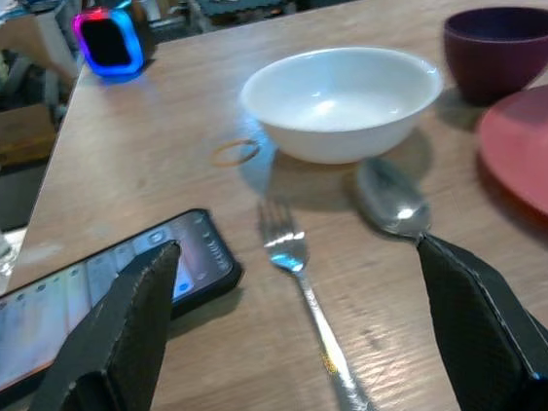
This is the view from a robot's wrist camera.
camera-to-fork at x=308, y=294 distance: 22.3 centimeters
the phone at x=80, y=298 distance from lens: 22.6 centimeters
the surface at x=514, y=124 range from camera: 29.9 centimeters
shallower of the surface at x=208, y=266 and the surface at x=310, y=209: The surface at x=208, y=266
the surface at x=497, y=231 depth: 23.5 centimeters
